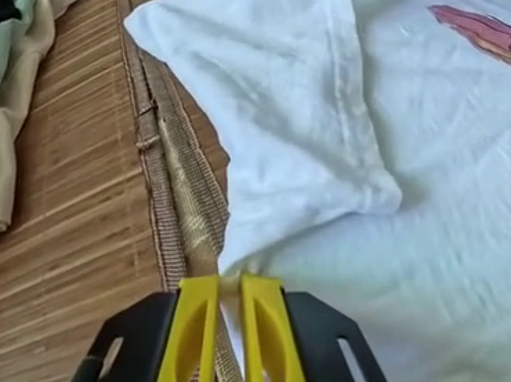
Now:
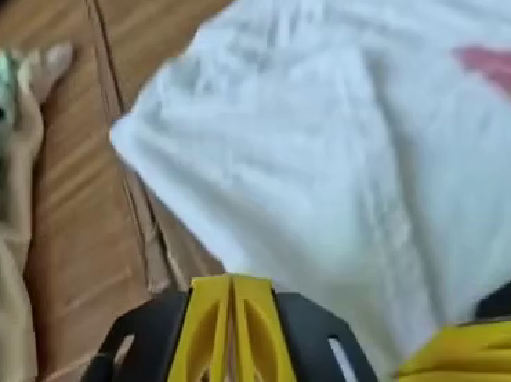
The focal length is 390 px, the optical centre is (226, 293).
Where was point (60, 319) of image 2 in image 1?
[42, 177]
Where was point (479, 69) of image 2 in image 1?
[449, 21]
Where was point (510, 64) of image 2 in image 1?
[475, 22]
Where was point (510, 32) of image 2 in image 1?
[481, 4]
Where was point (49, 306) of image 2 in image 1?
[33, 168]
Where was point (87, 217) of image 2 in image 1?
[86, 98]
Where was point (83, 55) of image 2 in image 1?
out of view
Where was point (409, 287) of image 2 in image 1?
[371, 146]
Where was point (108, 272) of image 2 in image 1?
[99, 136]
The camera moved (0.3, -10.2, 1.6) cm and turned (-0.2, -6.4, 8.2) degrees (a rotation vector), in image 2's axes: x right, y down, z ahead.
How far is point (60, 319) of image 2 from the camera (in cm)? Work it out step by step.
In image 1: (42, 177)
Lens distortion: too large to triangulate
Depth ≈ 30.7 cm
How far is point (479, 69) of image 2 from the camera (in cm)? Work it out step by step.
In image 1: (449, 21)
Lens distortion: too large to triangulate
Depth ≈ 22.1 cm
